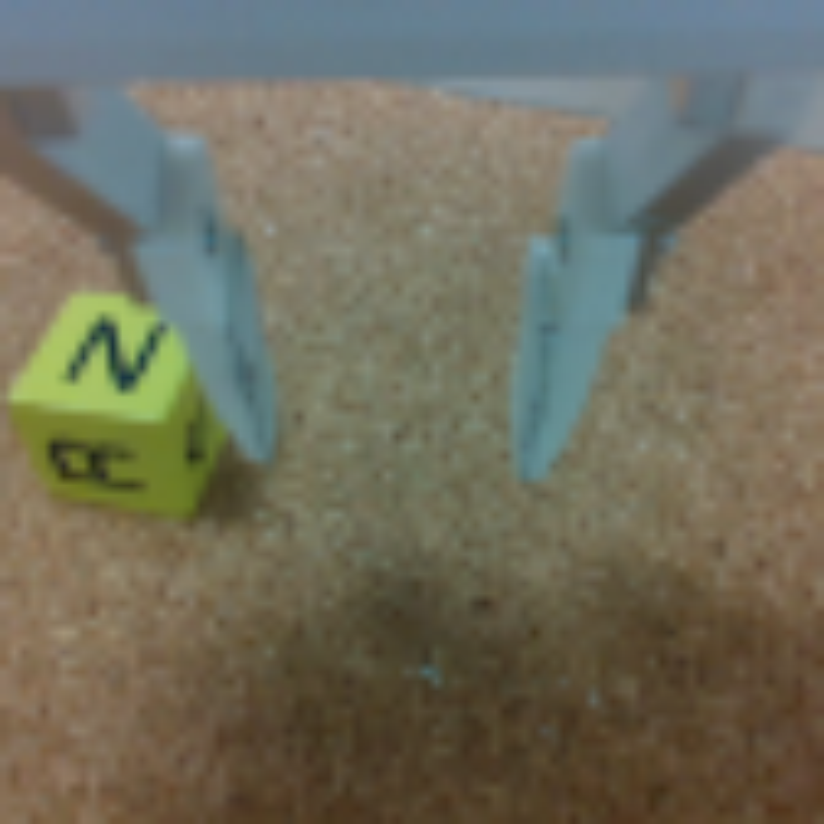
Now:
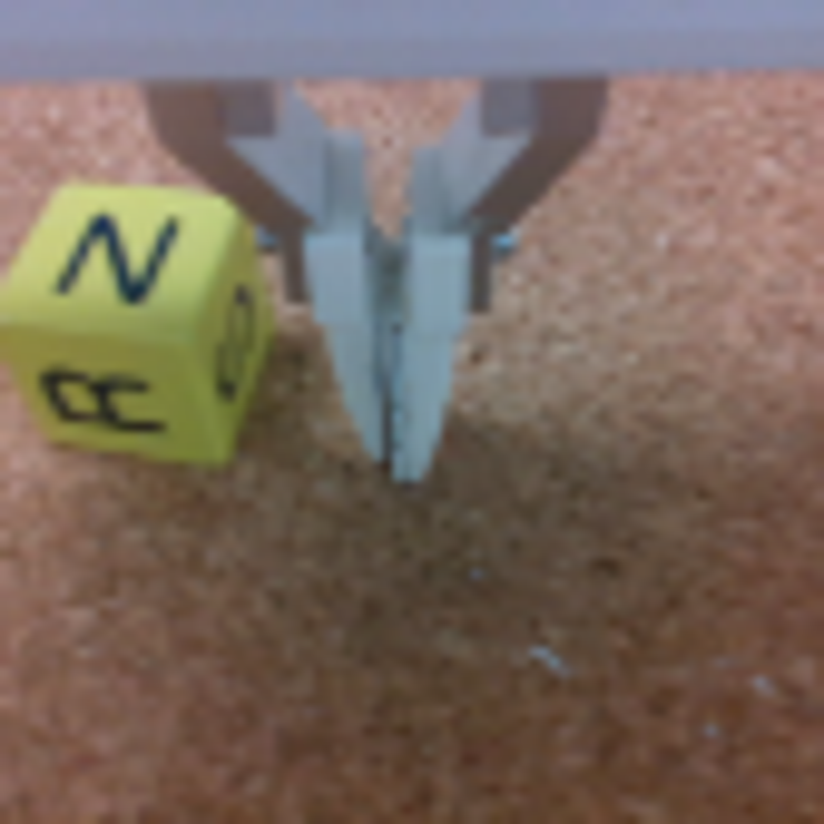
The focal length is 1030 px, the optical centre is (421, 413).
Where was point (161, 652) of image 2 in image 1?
[129, 661]
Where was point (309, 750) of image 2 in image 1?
[238, 739]
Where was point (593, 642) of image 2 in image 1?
[467, 663]
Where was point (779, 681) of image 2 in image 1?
[606, 696]
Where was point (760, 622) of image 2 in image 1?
[599, 651]
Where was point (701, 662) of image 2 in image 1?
[549, 680]
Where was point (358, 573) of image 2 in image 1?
[288, 605]
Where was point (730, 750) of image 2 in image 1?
[563, 747]
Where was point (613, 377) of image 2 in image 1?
[507, 454]
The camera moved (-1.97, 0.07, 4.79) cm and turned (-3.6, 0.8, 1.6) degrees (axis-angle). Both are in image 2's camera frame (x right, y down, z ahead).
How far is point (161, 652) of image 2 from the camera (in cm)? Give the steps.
Same point in image 1: (129, 661)
Lens distortion: small
Corrected for the turn = (129, 661) rotated by (3.6, -0.8, -1.6) degrees = (123, 602)
Disparity in y = 602 - 652 = -50 px
Pixels from centre = 602 - 413 = 189 px
Depth = (focal length * move down - pixels from centre * move ahead) / disparity = (1030 * 0.07 - 189 * 4.79) / (-50) = (72.1 - 905.31) / (-50) = -833.21 / (-50) = 16.7 cm
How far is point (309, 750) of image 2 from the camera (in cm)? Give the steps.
Same point in image 1: (238, 739)
Lens distortion: small
Corrected for the turn = (238, 739) rotated by (3.6, -0.8, -1.6) degrees = (235, 675)
Disparity in y = 675 - 750 = -75 px
Pixels from centre = 675 - 413 = 262 px
Depth = (focal length * move down - pixels from centre * move ahead) / disparity = (1030 * 0.07 - 262 * 4.79) / (-75) = (72.1 - 1254.98) / (-75) = -1182.88 / (-75) = 15.8 cm
